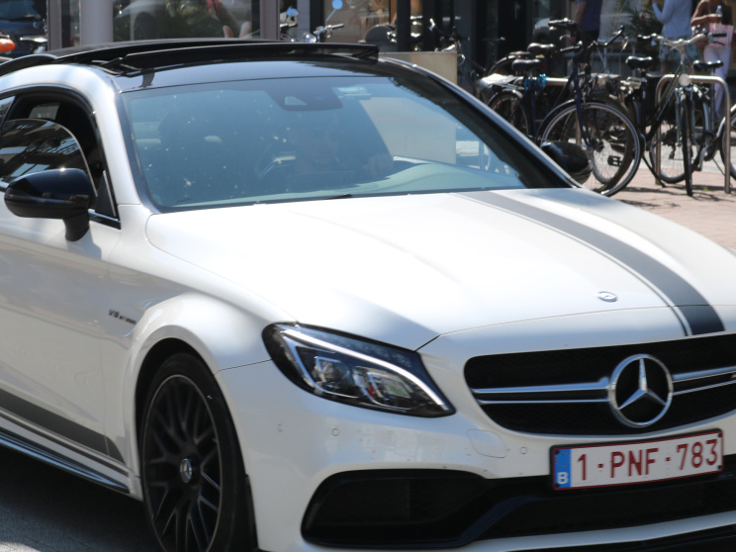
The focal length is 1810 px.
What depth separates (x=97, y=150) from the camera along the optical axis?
18.7 feet

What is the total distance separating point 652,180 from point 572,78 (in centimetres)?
171

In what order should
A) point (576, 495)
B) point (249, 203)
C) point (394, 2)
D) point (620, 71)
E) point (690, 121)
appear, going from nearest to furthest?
point (576, 495) < point (249, 203) < point (690, 121) < point (620, 71) < point (394, 2)

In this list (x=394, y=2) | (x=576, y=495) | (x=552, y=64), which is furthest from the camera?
(x=394, y=2)

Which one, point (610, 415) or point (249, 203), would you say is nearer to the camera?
point (610, 415)

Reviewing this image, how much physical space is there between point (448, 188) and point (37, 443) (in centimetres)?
155

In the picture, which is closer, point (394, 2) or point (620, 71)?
point (620, 71)

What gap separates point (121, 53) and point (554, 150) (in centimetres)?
161

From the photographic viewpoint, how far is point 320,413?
14.8 ft

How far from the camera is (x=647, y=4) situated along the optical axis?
91.2 ft

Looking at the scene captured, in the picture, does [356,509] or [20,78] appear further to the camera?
[20,78]

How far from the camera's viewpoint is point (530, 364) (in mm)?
4572

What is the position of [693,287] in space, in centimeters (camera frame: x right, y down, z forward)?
(88, 3, 491)

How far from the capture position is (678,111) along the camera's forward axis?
15.3m

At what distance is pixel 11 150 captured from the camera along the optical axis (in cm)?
621

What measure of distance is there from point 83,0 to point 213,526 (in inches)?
309

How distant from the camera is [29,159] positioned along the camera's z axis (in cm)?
609

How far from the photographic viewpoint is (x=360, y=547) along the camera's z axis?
15.1 feet

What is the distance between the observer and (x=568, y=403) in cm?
458

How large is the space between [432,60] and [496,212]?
825cm

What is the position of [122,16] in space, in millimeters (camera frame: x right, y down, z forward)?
(-1757, -1856, 12981)

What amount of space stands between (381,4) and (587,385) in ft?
99.6

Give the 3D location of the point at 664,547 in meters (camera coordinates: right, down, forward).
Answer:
(0.76, 0.70, 4.69)
